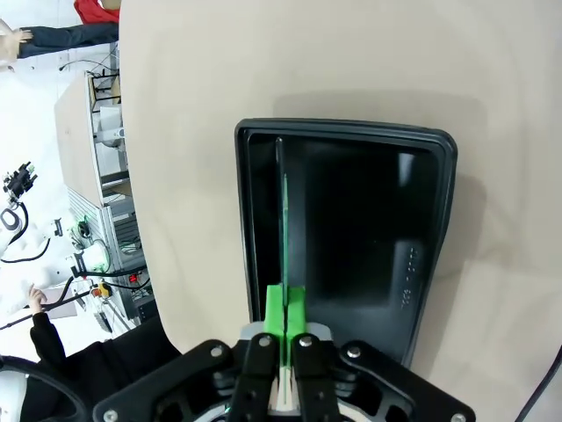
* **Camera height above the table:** 16 cm
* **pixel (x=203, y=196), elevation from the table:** 0 cm
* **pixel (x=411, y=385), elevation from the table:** 10 cm
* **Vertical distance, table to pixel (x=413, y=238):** 2 cm
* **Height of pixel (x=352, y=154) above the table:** 2 cm
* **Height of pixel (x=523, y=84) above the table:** 0 cm
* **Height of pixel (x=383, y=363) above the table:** 9 cm
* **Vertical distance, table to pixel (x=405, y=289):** 2 cm
